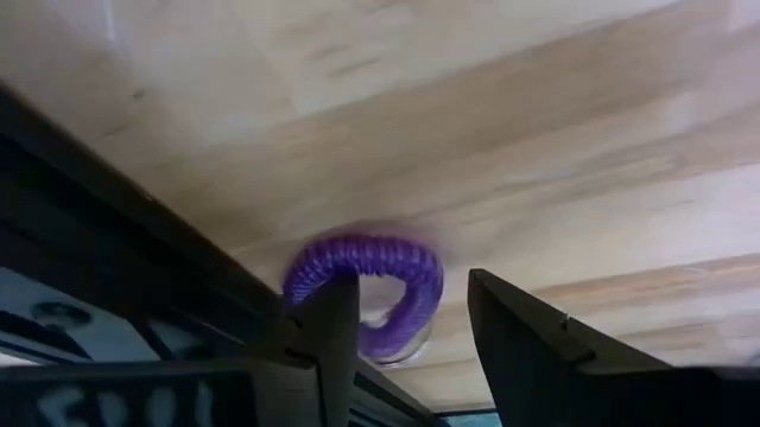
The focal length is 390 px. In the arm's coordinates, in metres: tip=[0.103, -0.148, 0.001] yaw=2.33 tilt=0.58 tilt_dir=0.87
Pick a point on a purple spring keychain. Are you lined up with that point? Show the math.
Purple spring keychain: pixel (409, 263)
Spot straight below the gripper: (418, 284)
Offset right in the image: about -0.004 m
Offset up in the image: about 0.016 m
Image right, in the arm's axes = (cos(yaw), sin(yaw)) = (cos(2.33), sin(2.33)) = (-0.688, 0.725)
Image up, in the arm's axes = (-sin(yaw), cos(yaw)) = (-0.725, -0.688)
Move = offset right * image right + offset up * image up = -0.004 * (-0.688, 0.725) + 0.016 * (-0.725, -0.688) = (-0.009, -0.014) m
Target = tip + move = (0.103, -0.148) + (-0.009, -0.014) = (0.094, -0.162) m
Distance to move = sqrt((-0.009)^2 + (-0.014)^2) = 0.017 m
Lined up (within 0.02 m)? 0.017 < 0.02, so yes
